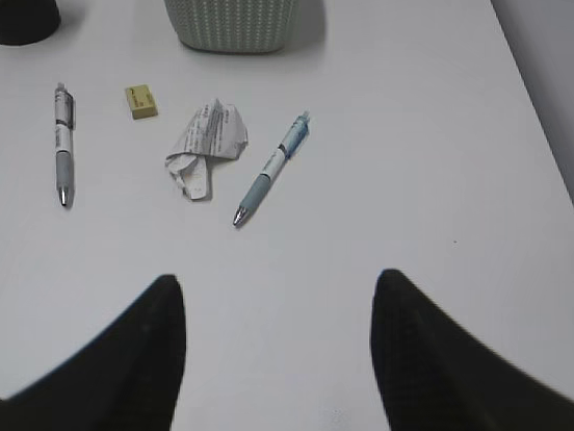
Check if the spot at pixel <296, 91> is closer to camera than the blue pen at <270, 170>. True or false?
False.

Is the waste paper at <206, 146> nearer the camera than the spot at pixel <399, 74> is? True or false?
True.

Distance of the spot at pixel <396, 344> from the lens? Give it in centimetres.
10.2 centimetres.

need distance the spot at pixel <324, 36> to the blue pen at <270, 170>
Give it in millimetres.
212 millimetres.

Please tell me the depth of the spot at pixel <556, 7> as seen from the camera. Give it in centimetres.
57.0 centimetres.

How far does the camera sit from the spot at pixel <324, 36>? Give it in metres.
0.561 metres.

